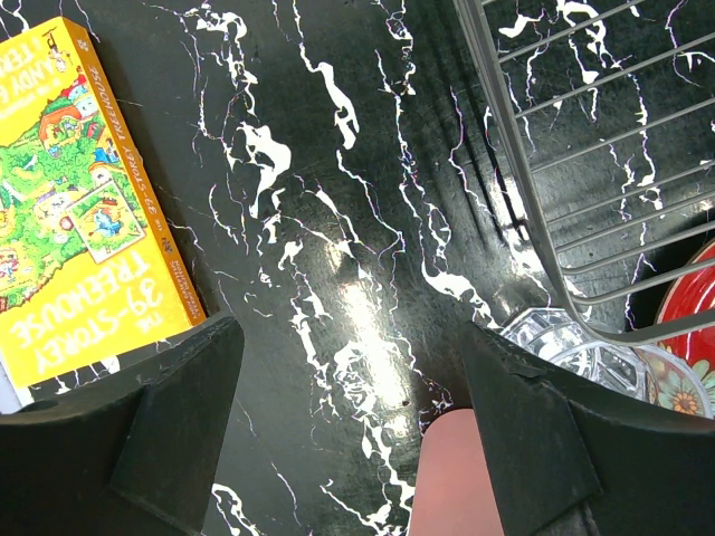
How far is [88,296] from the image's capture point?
0.276 m

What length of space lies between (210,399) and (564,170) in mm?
231

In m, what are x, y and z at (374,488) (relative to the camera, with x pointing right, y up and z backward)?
(0.011, -0.153, -0.305)

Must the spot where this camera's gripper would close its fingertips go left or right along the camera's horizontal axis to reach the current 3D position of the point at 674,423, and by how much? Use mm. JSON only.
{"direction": "right", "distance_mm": 50}

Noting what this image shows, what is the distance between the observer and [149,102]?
27.4 centimetres

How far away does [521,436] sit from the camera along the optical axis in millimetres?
99

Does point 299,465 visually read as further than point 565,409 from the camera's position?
Yes

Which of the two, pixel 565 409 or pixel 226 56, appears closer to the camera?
pixel 565 409

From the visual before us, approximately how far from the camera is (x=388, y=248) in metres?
0.274

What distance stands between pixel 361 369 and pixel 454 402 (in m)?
0.065

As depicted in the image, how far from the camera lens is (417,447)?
0.971ft

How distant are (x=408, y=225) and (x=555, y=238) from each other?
8.9 cm

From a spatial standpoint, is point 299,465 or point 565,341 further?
point 299,465

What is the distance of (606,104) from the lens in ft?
0.804

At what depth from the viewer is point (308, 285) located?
0.284 m

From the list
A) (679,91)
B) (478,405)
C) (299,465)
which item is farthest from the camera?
(299,465)

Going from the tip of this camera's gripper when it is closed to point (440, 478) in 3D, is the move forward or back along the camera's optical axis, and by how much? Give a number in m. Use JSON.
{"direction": "forward", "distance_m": 0.068}

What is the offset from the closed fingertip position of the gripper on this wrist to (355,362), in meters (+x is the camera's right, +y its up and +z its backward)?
(0.000, -0.041, -0.140)

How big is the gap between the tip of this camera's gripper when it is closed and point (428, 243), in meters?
0.134

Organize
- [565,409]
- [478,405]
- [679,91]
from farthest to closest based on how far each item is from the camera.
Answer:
[679,91]
[478,405]
[565,409]

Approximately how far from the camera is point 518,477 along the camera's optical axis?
0.100 meters

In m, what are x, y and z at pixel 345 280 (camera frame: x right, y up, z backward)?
(-0.009, -0.006, -0.280)

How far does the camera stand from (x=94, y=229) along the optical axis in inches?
10.56

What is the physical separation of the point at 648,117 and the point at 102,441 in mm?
293

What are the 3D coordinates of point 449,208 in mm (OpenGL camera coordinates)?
(55, 39, -265)

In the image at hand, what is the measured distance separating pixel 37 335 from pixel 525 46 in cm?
35.2

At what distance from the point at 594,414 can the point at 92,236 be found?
0.289 m
